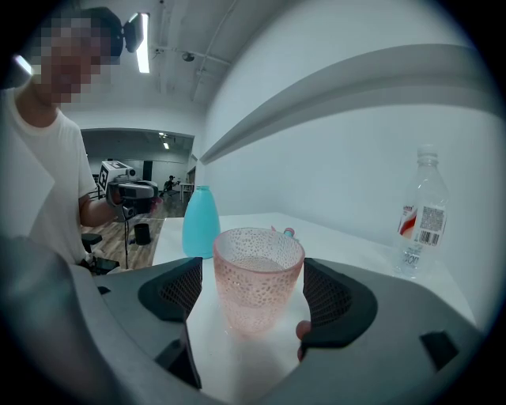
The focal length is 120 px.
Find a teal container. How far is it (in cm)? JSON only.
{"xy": [201, 221], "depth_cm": 20.5}
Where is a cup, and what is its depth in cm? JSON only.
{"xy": [258, 275], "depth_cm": 6.4}
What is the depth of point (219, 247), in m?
0.110
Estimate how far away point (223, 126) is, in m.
1.384
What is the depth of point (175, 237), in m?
0.277
